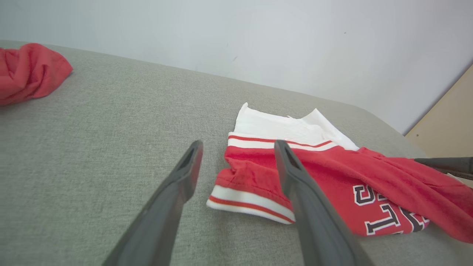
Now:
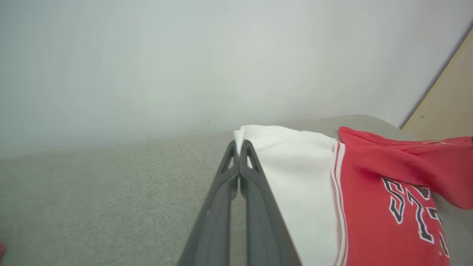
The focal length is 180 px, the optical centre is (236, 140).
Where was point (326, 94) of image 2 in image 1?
[333, 83]
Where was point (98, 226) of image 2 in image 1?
[139, 81]
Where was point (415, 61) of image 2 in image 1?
[426, 72]
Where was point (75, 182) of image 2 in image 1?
[125, 63]
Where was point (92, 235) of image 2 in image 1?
[135, 83]
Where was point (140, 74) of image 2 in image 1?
[178, 24]
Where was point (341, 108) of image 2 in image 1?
[345, 100]
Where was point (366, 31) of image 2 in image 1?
[378, 30]
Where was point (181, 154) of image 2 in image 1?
[199, 74]
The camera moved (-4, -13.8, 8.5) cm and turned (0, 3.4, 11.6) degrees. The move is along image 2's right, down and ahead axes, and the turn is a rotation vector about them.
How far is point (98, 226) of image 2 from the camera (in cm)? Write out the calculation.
In image 1: (139, 81)
Lens distortion: small
Without the rotation = (139, 81) rotated by (0, -3.4, -11.6) degrees = (114, 101)
Disparity in y = 101 − 226 = -125 px
Pixels from centre = 101 − 140 = -39 px
Depth = (focal length × move down − pixels from centre × move ahead) / disparity = (180 × (-13.8) − (-39) × 8.5) / (-125) = (-2484 − (-331.5)) / (-125) = -2152.5 / (-125) = 17.2 cm
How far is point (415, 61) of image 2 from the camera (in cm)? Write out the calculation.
In image 1: (426, 72)
Lens distortion: too large to triangulate
Depth by eye ≈ 76.0 cm
